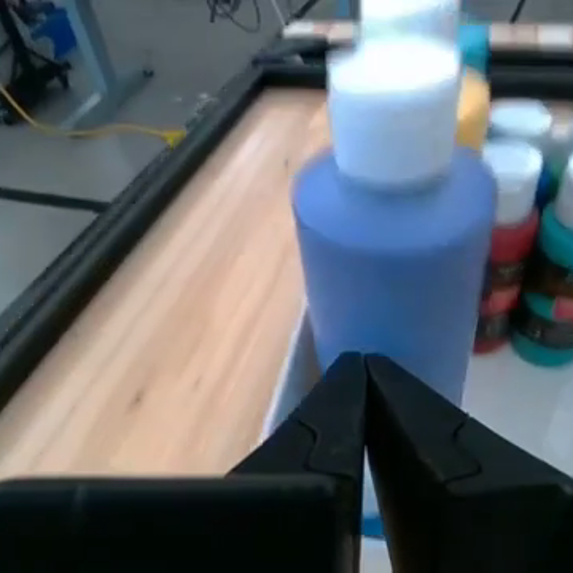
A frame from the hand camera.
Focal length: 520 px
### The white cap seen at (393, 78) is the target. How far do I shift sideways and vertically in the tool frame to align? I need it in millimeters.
5 millimeters right, then 60 millimeters up

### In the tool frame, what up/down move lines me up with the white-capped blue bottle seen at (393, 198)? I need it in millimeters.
36 millimeters up

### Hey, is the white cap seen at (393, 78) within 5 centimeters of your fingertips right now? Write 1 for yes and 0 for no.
0

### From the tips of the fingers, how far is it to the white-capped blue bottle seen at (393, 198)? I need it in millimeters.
40 millimeters

